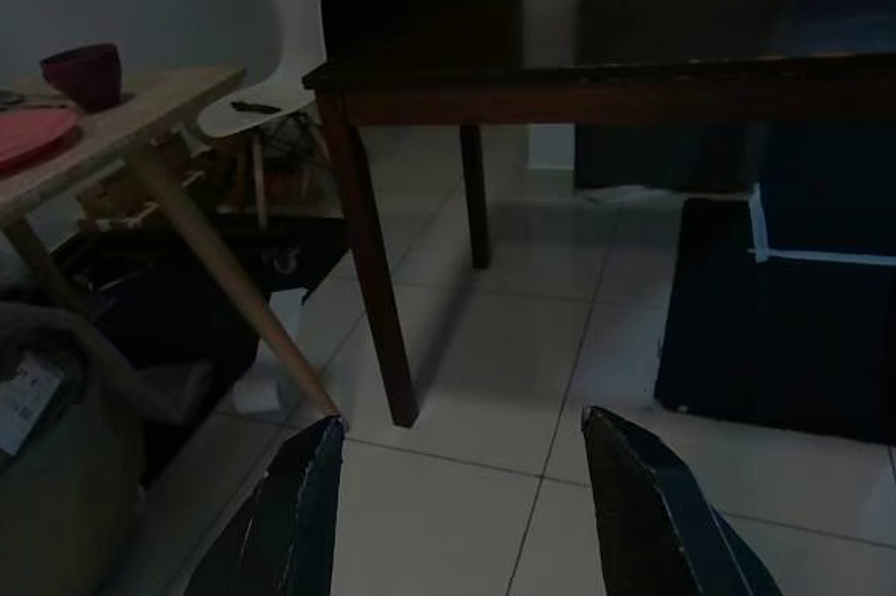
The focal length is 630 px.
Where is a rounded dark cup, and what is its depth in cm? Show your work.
Position in the image: (85, 73)
Opposite edges: (55, 87), (120, 71)
Apparent size = √((120 - 55)² + (87 - 71)²) = 67 px
Real size ≈ 7.4 cm
Distance = focal length × real size / apparent size = 630 × 7.4 / 67 = 69.6 cm
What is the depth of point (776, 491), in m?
0.93
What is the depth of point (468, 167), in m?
1.35
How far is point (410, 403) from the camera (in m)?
1.11
